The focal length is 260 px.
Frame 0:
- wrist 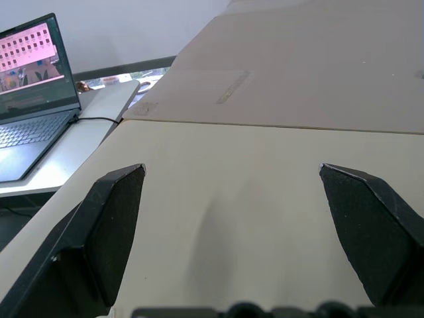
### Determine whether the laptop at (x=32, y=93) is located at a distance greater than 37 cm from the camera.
yes

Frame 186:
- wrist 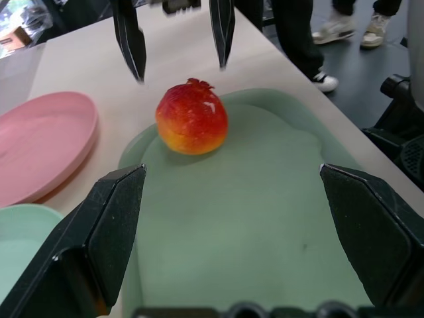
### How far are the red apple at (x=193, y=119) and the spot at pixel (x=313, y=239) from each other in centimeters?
13.2

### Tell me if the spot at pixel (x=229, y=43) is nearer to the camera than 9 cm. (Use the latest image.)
no

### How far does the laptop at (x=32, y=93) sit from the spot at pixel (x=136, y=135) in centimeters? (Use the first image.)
59.5

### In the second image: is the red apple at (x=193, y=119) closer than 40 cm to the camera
yes

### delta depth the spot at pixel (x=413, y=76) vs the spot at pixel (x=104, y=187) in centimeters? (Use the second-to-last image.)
13.2

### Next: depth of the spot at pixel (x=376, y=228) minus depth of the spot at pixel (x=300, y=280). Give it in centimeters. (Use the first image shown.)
-4.0

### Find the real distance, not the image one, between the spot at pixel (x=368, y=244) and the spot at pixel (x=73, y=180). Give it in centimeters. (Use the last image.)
28.4

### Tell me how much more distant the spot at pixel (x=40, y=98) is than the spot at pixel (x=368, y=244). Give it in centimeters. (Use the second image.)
30.4

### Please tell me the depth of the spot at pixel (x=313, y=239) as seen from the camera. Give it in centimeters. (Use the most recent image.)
18.4

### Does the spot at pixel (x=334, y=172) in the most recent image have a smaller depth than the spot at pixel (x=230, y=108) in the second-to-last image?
yes

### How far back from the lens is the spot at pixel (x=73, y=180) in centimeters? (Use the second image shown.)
28.2

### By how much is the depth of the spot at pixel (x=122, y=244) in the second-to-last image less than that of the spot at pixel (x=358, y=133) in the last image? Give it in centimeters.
15.9

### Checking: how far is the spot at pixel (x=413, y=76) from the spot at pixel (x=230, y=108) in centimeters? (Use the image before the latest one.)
14.9

